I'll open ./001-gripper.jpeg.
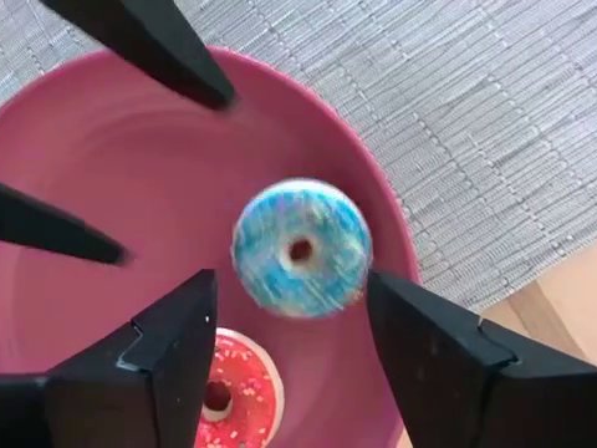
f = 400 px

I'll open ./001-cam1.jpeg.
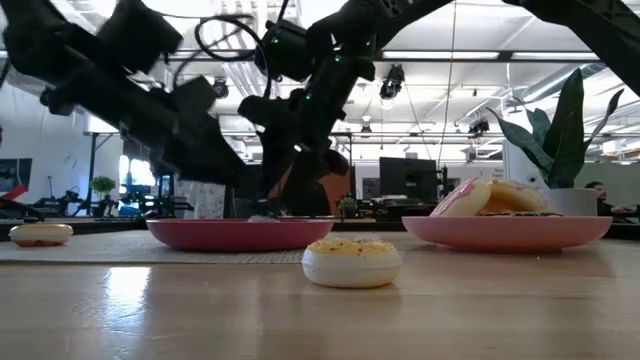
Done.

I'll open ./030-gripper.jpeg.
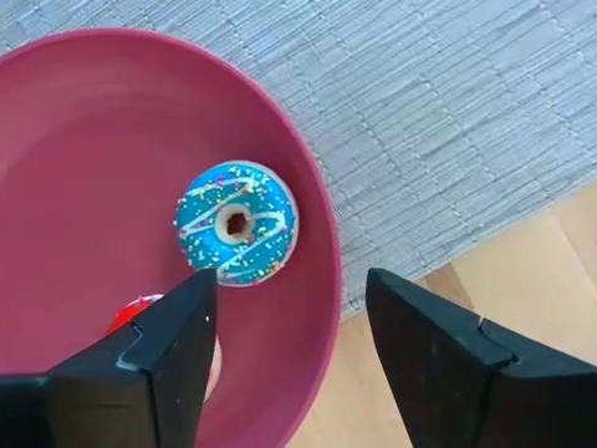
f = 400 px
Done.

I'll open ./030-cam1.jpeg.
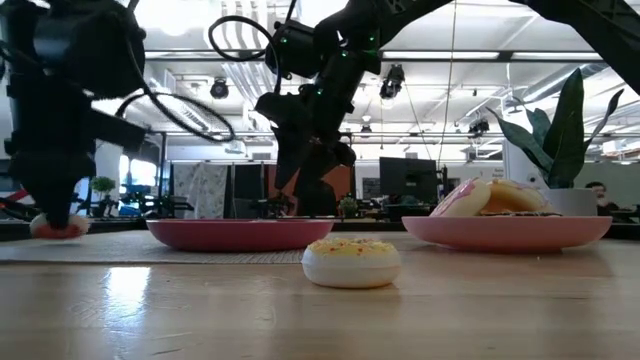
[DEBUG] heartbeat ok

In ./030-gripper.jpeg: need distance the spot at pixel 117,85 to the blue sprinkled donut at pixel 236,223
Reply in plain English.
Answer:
Roughly 8.1 centimeters in a straight line.
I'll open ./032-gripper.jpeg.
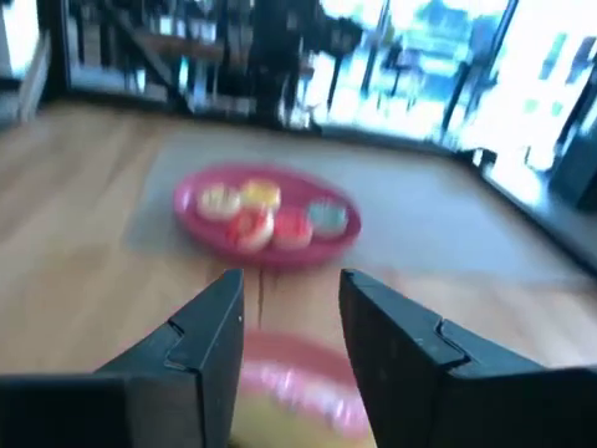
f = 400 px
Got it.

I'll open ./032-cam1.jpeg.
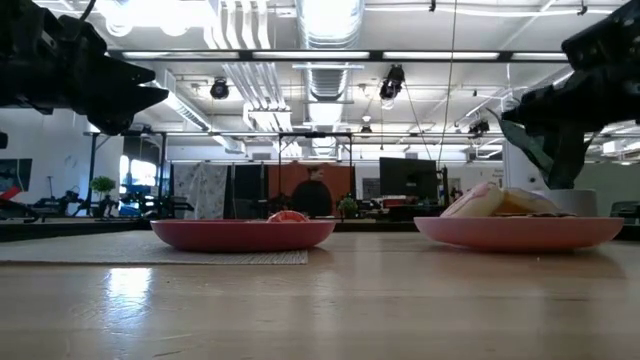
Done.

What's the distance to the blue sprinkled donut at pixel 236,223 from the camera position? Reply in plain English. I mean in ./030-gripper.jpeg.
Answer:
About 15.5 centimeters.
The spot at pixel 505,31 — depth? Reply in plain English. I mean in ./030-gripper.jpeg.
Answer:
Its depth is about 17.6 centimeters.
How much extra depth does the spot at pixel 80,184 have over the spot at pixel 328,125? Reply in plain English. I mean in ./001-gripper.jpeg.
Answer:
About 3.1 centimeters further away.
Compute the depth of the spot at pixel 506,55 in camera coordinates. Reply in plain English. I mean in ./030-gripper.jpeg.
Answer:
17.5 centimeters.
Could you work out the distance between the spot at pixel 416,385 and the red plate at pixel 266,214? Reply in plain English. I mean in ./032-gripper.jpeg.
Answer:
Roughly 32.2 centimeters in a straight line.
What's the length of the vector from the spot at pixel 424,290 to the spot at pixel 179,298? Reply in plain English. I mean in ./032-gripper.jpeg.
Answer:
Best guess: 22.3 centimeters.
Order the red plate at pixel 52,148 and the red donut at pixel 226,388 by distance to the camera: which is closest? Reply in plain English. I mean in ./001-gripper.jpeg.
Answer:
The red donut, it seems.
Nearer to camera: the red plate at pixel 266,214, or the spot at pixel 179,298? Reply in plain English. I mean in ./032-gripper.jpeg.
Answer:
The spot at pixel 179,298, I think.
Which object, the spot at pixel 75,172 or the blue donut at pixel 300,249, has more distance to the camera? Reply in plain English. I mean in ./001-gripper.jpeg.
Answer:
I think the spot at pixel 75,172.
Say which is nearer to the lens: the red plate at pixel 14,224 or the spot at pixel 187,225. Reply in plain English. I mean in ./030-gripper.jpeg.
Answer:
The spot at pixel 187,225 is in front.
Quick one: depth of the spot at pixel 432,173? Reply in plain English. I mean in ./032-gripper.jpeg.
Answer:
About 69.6 centimeters.
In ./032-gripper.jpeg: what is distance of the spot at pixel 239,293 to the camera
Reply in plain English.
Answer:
8.9 centimeters or so.
